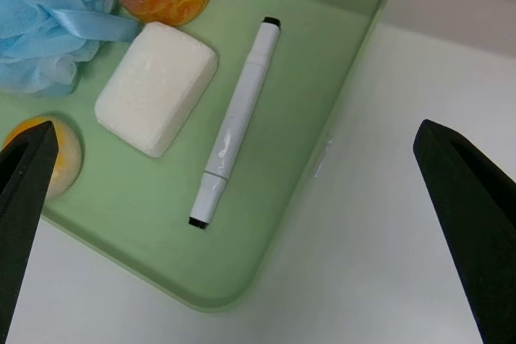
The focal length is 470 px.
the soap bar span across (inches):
2.4
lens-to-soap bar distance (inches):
12.9
